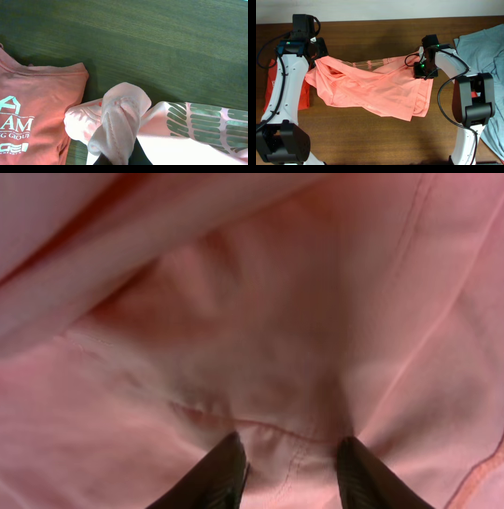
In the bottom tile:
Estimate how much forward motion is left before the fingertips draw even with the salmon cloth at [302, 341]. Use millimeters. 7
